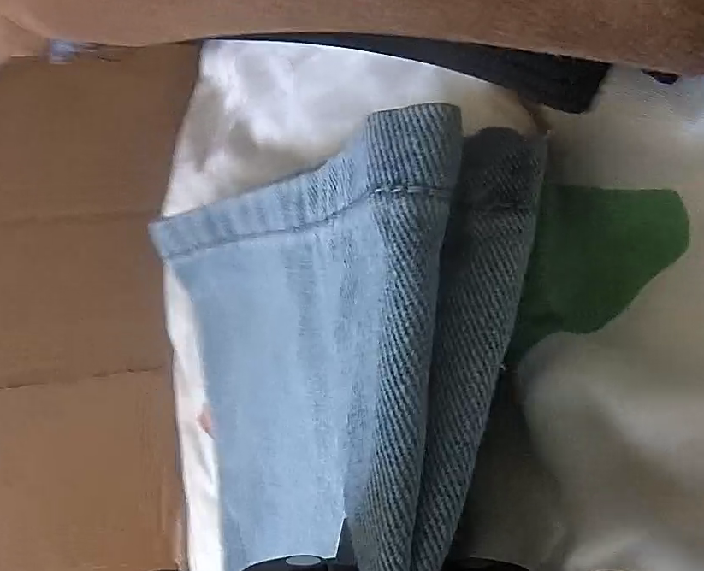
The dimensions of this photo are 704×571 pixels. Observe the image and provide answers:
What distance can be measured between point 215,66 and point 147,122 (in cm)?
6.9

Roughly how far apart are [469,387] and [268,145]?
156 millimetres

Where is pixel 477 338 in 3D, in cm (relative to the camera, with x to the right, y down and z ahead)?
(2.2, 0.9, 10.9)

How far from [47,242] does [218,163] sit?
0.504 ft

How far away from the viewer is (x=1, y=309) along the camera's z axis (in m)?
0.36

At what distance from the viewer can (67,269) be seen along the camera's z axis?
14.52 inches

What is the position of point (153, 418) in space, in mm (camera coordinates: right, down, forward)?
(-144, 92, 440)

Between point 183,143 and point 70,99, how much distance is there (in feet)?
0.25

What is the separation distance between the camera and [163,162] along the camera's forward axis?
1.202ft

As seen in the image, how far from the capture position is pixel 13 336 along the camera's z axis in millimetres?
370

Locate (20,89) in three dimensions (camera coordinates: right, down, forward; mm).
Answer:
(-181, -113, 308)

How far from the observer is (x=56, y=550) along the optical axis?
45.6 centimetres

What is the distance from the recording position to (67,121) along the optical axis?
0.33m

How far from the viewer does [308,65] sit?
8.59 inches

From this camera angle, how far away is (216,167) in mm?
272

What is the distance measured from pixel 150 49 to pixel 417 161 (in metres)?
0.28

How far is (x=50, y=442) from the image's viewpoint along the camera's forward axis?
1.359 feet
